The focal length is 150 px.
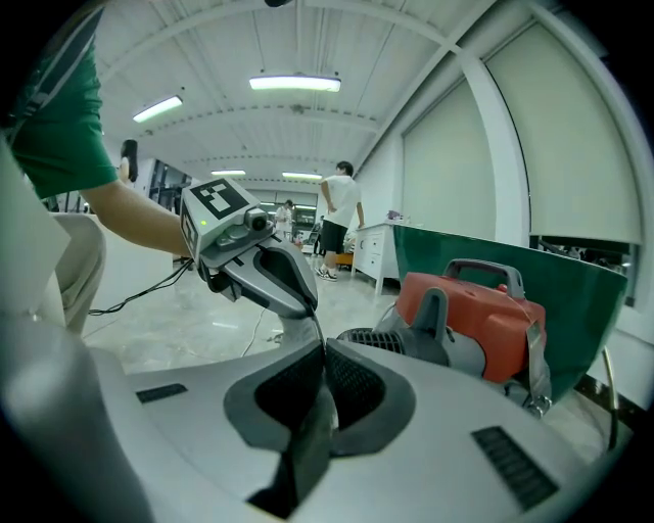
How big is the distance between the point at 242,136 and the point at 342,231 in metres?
3.43

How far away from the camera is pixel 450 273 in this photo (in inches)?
9.41

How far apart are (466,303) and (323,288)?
1.56 m

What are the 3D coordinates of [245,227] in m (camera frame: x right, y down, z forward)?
(-0.099, -0.045, 0.173)

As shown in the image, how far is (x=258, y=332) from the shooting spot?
72.0cm

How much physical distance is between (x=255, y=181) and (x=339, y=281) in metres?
5.22

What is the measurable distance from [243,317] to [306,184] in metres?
5.15

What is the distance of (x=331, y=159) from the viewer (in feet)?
12.76

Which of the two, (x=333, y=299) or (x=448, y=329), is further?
(x=333, y=299)

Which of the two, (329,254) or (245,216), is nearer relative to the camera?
(245,216)

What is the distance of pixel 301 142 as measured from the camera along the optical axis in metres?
3.13

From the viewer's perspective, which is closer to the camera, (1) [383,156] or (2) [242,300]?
(2) [242,300]

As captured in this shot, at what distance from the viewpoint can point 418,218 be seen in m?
1.85

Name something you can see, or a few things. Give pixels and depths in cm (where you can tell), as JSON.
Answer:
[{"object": "dark green tub", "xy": [501, 256]}, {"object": "person", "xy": [337, 220], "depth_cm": 187.9}]

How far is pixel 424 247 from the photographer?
2.094ft

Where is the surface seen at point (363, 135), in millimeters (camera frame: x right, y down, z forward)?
(769, -2756, 2711)

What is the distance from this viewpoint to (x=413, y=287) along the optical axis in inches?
7.83

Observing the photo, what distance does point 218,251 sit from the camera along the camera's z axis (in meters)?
0.15
